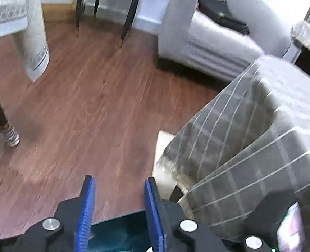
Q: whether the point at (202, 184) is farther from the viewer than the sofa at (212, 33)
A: no
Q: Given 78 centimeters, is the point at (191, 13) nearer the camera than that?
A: no
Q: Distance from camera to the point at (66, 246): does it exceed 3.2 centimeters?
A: yes
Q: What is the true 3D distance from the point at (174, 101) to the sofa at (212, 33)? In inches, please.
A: about 16.3 inches
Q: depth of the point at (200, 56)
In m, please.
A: about 1.159 meters
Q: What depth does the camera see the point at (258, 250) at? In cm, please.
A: about 6.5 centimeters
